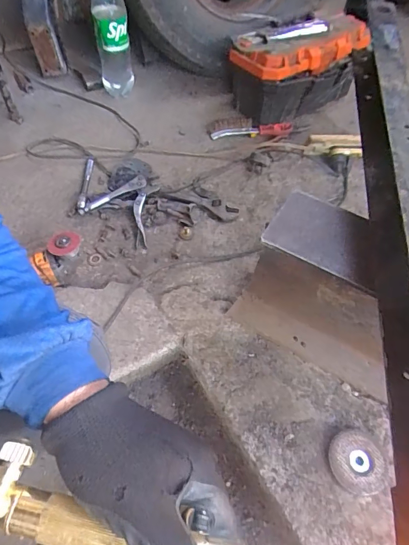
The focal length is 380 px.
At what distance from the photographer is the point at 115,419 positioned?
9.79 inches

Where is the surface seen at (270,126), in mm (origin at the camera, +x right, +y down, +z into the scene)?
(193, -430, 1135)

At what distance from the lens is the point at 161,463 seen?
0.237 meters

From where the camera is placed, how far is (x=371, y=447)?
0.612 m

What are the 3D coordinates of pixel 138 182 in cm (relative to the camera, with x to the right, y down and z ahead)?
(-15.9, -21.5, 92.3)

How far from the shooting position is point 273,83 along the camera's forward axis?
1.027 m

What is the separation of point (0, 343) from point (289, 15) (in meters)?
1.184

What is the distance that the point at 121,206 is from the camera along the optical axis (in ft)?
2.951

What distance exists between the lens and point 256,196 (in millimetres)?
963

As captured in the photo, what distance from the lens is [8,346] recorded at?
25.7 cm

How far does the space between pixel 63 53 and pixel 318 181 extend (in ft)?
2.699

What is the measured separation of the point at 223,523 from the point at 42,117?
1.156m

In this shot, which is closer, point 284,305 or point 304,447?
point 304,447

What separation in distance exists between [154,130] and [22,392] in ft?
3.137

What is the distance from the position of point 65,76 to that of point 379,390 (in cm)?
118.2

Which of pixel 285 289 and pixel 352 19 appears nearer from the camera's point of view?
pixel 285 289

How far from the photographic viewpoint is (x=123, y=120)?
3.623 feet

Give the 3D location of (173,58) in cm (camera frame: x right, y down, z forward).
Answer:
(-9.1, -63.5, 114.2)

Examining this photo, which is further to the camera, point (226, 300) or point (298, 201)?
point (226, 300)

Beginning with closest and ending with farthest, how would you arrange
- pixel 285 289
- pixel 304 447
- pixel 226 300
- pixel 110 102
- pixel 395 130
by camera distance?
1. pixel 395 130
2. pixel 304 447
3. pixel 285 289
4. pixel 226 300
5. pixel 110 102

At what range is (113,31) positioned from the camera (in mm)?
969

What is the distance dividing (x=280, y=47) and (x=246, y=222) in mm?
484

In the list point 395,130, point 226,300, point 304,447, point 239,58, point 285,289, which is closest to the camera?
point 395,130
